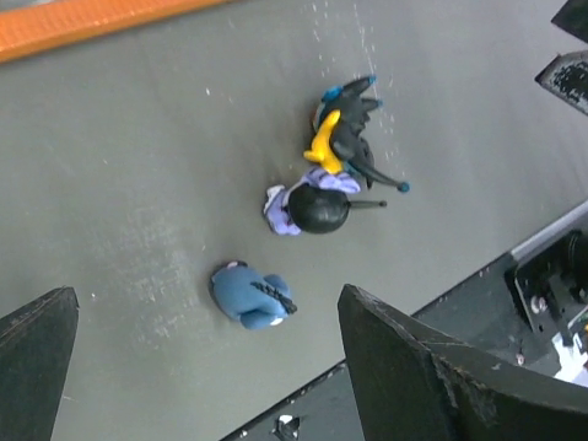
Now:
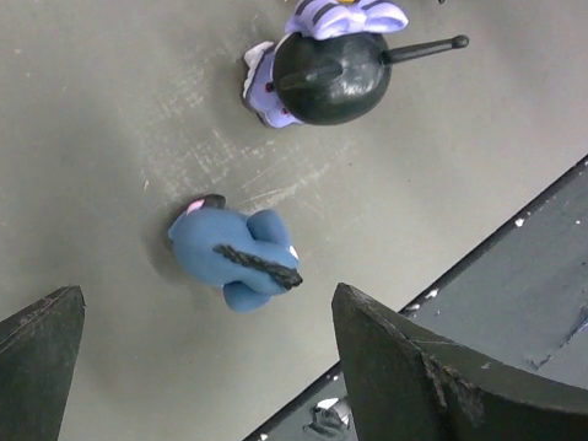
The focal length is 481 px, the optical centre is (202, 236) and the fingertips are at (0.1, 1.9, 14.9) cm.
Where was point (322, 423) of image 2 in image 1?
[282, 432]
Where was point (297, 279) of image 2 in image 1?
[294, 308]
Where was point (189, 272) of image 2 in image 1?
[222, 303]
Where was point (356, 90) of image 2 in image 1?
[332, 217]
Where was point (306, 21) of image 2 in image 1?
[314, 177]
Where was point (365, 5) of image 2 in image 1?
[341, 177]
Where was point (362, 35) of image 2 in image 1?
[337, 191]
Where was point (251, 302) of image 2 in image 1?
[263, 321]
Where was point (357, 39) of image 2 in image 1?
[335, 193]
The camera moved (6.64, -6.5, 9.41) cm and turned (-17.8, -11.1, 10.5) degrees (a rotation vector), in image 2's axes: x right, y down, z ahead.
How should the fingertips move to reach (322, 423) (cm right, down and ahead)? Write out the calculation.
Match in image 1: (282, 432)
Lens distortion: small
Corrected for the turn = (282, 432) rotated by (17.8, 11.1, -10.5) degrees = (394, 254)
Parallax in y = 254 - 423 = -169 px
Pixels from centre = 254 - 236 = 18 px
Depth = (focal length * move down - pixels from centre * move ahead) / parallax = (481 * (-6.5) - 18 * 9.41) / (-169) = (-3126.5 - 169.38) / (-169) = -3295.88 / (-169) = 19.5 cm
Right of the camera = (x - centre x) * depth / focal length = (322 - 202) * 19.5 / 481 = 4.9 cm
Down from the camera = (y - centre y) * depth / focal length = (423 - 236) * 19.5 / 481 = 7.6 cm
From the fingertips = (right, down, depth) - fingertips = (4.9, 7.6, 19.5) - (0.1, 1.9, 14.9) = (4.8, 5.7, 4.6) cm
If I closed now, would that point be between the fingertips? no
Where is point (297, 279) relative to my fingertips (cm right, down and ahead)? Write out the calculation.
Match in image 1: (294, 308)
Lens distortion: small
Corrected for the turn = (294, 308) rotated by (17.8, 11.1, -10.5) degrees = (395, 129)
Parallax in y = 129 - 279 = -150 px
Pixels from centre = 129 - 236 = -107 px
Depth = (focal length * move down - pixels from centre * move ahead) / parallax = (481 * (-6.5) - (-107) * 9.41) / (-150) = (-3126.5 - (-1006.87)) / (-150) = -2119.63 / (-150) = 14.1 cm
Right of the camera = (x - centre x) * depth / focal length = (297 - 202) * 14.1 / 481 = 2.8 cm
Down from the camera = (y - centre y) * depth / focal length = (279 - 236) * 14.1 / 481 = 1.3 cm
From the fingertips = (right, down, depth) - fingertips = (2.8, 1.3, 14.1) - (0.1, 1.9, 14.9) = (2.7, -0.6, -0.8) cm
If I closed now, would that point be between the fingertips? maybe
